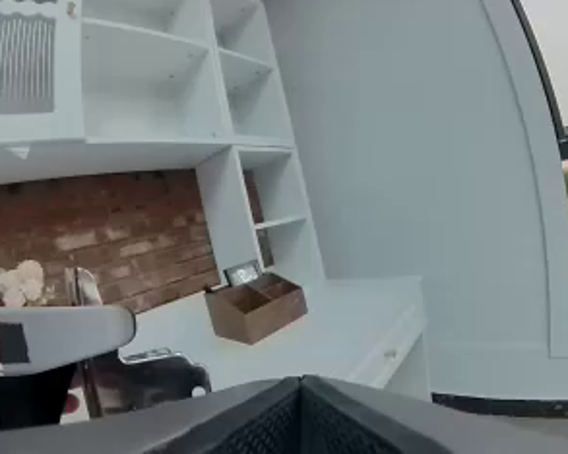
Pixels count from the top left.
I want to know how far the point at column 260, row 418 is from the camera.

0.077 m

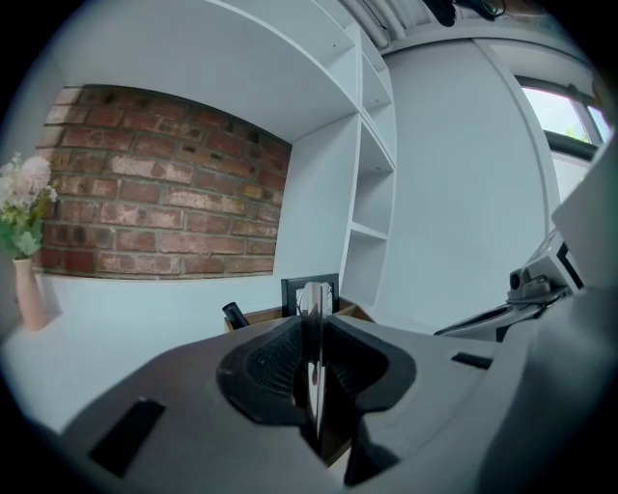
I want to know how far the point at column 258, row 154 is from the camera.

0.413 m

